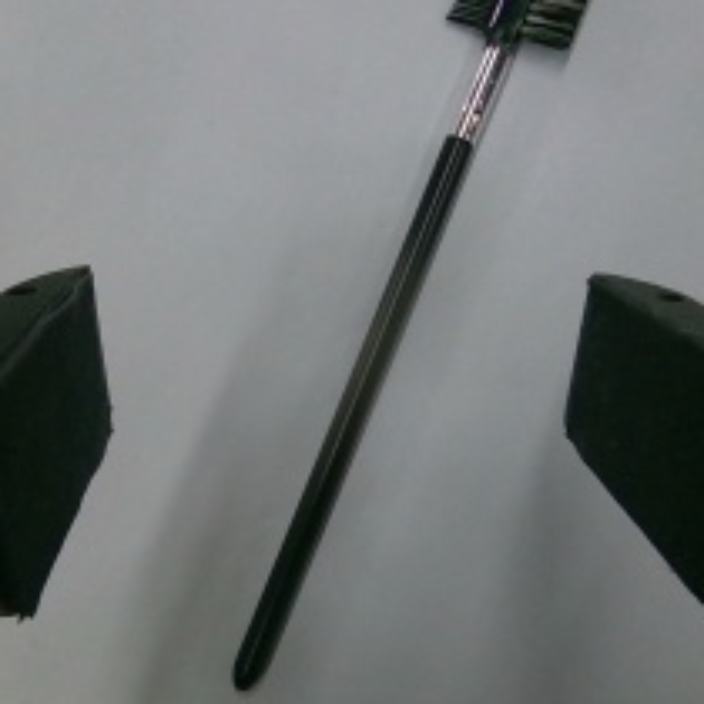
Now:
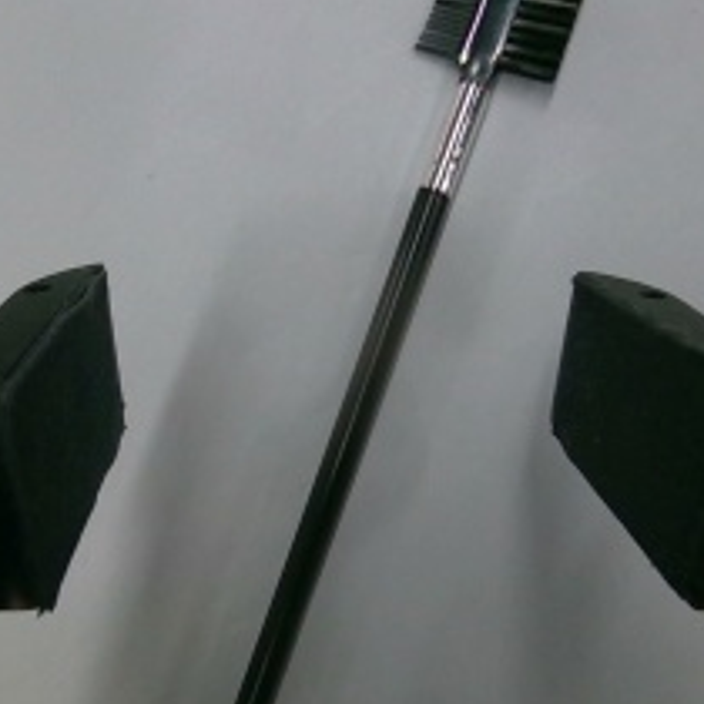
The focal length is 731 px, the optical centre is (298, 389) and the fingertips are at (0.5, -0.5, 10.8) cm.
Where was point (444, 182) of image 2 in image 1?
[468, 132]
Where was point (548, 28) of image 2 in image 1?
[566, 3]
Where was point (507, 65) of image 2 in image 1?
[528, 34]
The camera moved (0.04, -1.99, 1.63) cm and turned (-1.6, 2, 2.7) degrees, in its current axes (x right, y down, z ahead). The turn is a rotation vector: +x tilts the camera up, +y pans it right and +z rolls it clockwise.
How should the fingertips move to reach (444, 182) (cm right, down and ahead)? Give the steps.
In image 1: (468, 132)
Lens distortion: small
Without the rotation = (468, 132) rotated by (1.6, -2, -2.7) degrees = (430, 104)
Shift in y = 104 − 182 = -78 px
Pixels from centre = 104 − 389 = -285 px
Depth = (focal length × move down − pixels from centre × move ahead) ÷ shift = (731 × (-1.99) − (-285) × 1.63) ÷ (-78) = (-1454.69 − (-464.55)) ÷ (-78) = -990.14 ÷ (-78) = 12.7 cm
Right of the camera = (x − centre x) × depth ÷ focal length = (444 − 298) × 12.7 ÷ 731 = 2.5 cm
Down from the camera = (y − centre y) × depth ÷ focal length = (182 − 389) × 12.7 ÷ 731 = -3.6 cm
Offset = (right, down, depth) − fingertips = (2.5, -3.6, 12.7) − (0.5, -0.5, 10.8) = (2.0, -3.1, 1.9) cm
Between the fingers? no
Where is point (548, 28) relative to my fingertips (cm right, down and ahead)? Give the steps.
In image 1: (566, 3)
Lens distortion: small
Without the rotation = (566, 3) rotated by (1.6, -2, -2.7) degrees = (522, -30)
Shift in y = -30 − 28 = -58 px
Pixels from centre = -30 − 389 = -419 px
Depth = (focal length × move down − pixels from centre × move ahead) ÷ shift = (731 × (-1.99) − (-419) × 1.63) ÷ (-58) = (-1454.69 − (-682.97)) ÷ (-58) = -771.72 ÷ (-58) = 13.3 cm
Right of the camera = (x − centre x) × depth ÷ focal length = (548 − 298) × 13.3 ÷ 731 = 4.5 cm
Down from the camera = (y − centre y) × depth ÷ focal length = (28 − 389) × 13.3 ÷ 731 = -6.6 cm
Offset = (right, down, depth) − fingertips = (4.5, -6.6, 13.3) − (0.5, -0.5, 10.8) = (4.0, -6.1, 2.5) cm
Between the fingers? no
